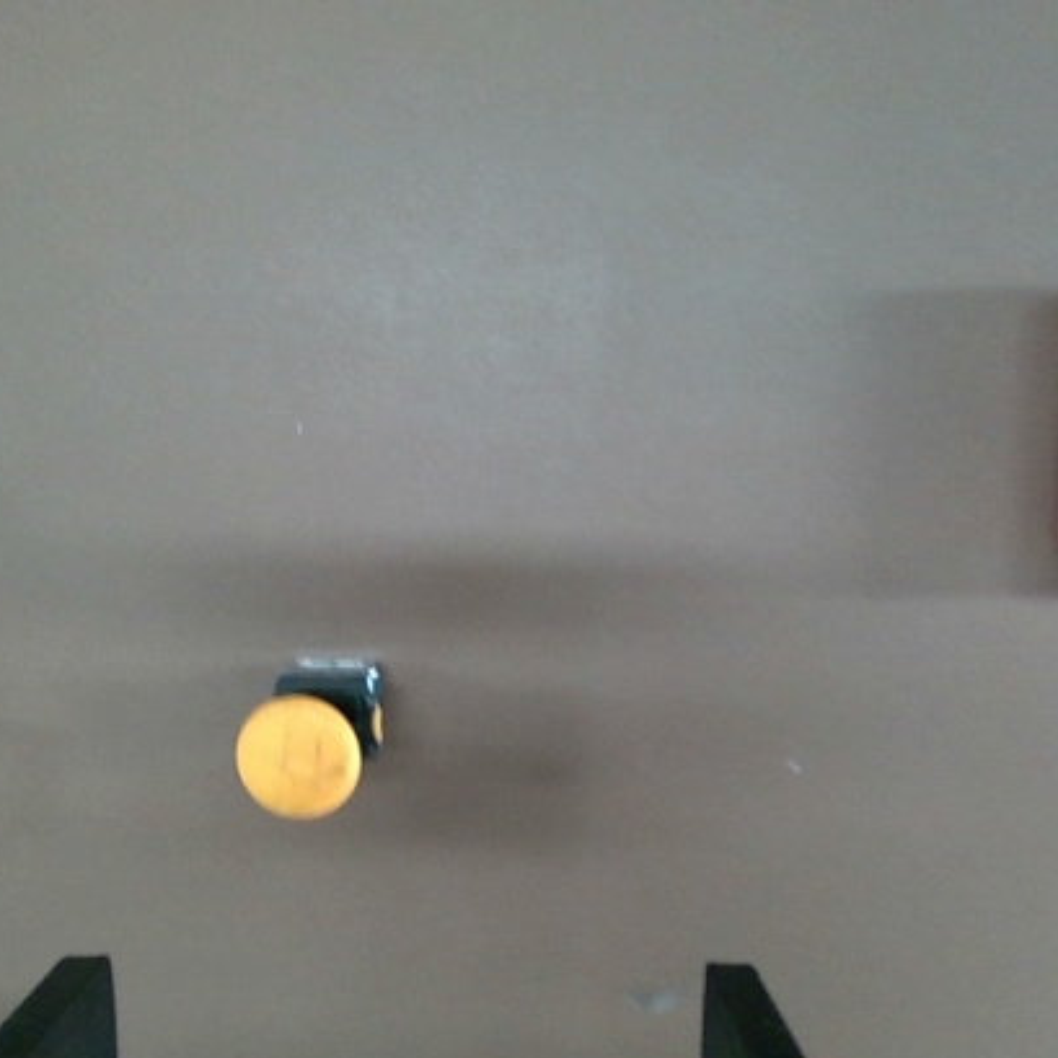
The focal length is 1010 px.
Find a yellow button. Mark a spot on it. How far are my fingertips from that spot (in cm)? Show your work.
Where the fingertips would meet: pixel (419, 989), depth ≈ 16.4 cm
Yellow button: pixel (298, 743), depth ≈ 31.5 cm
Forward = object depth - fingertip depth = 31.5 - 16.4 = 15.1 cm
Right of the fingertips ≈ -4.8 cm
Down from the fingertips ≈ -2.2 cm
Total distance = sqrt(forward^2 + right^2 + down^2) = sqrt(15.1^2 + (-4.8)^2 + (-2.2)^2) = 16.0 cm
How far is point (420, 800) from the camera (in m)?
0.40
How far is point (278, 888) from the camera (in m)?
0.41
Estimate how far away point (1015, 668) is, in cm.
38.7
